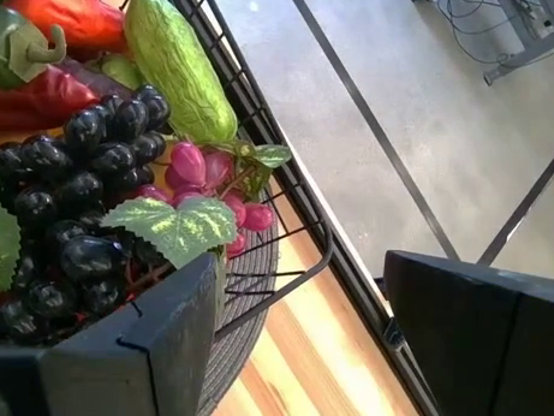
Prompt: The cucumber located at (177, 67) sits on which side of the fingers, left or right?
Response: Left.

Prompt: How far into the scene is the cucumber located at (177, 67), counting from the camera?
Response: About 9.6 inches.

Prompt: how about the cucumber located at (177, 67), up or down from the gripper's centerline in the gripper cam?
Response: Up.

